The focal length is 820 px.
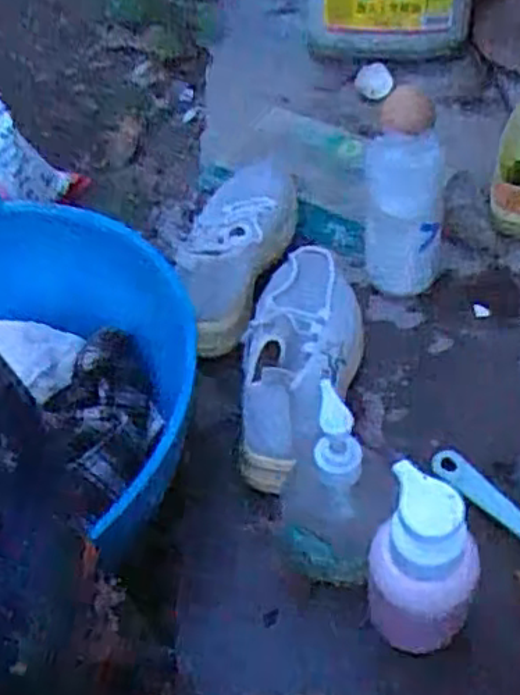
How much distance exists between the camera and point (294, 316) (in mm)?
696

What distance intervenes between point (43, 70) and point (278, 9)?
0.367 metres

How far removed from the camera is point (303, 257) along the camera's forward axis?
2.467 feet

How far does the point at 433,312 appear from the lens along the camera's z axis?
2.469 ft

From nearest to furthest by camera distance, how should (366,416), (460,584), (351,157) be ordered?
(460,584) → (366,416) → (351,157)

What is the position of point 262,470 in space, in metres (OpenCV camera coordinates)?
(0.002, 0.093, 0.618)

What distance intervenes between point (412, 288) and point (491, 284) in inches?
2.97

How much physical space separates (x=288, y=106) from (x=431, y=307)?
362mm

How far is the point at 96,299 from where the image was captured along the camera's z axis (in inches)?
28.54

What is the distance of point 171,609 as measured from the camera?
0.634 meters

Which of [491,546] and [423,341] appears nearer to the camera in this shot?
[491,546]

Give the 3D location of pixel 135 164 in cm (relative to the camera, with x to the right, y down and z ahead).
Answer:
(-16.2, -23.8, 109.0)

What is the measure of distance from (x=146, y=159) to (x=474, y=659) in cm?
76.0

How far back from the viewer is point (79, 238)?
717 millimetres

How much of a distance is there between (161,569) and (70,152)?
698 mm

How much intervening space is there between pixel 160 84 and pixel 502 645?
860 mm

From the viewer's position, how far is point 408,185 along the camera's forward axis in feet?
2.236

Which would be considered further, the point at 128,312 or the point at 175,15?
the point at 175,15

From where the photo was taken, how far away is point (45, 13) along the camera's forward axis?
51.09 inches

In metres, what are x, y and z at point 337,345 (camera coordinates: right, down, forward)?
(0.063, -0.002, 0.668)

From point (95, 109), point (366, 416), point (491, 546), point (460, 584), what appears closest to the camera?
point (460, 584)

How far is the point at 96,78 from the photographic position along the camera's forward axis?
1.198 meters

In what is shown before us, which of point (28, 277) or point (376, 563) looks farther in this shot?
point (28, 277)
